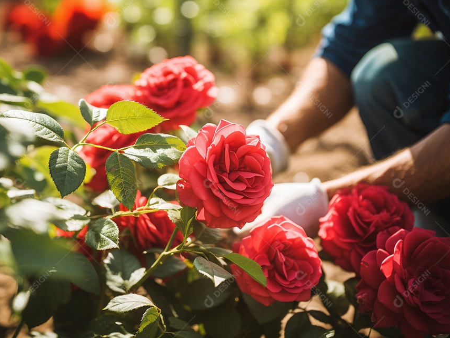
Prompt: width of the red rose seen at (x=225, y=175), in cm? Answer in JSON.
Response: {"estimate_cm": 9.3}

Prompt: Calculate the distance from the green stem seen at (x=160, y=259) to the red rose seen at (x=225, y=175). Give it in cm. Answer in JSON.
Response: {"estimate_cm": 11.0}

Prompt: What's the camera's distance to the green leaf seen at (x=52, y=259), in cm? Answer in JSON.
Response: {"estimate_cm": 39.8}

